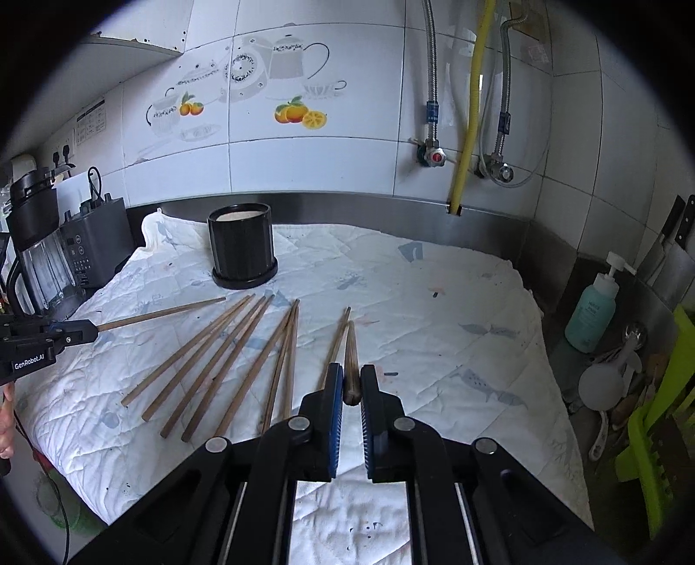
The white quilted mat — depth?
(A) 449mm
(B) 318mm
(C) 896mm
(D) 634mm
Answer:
B
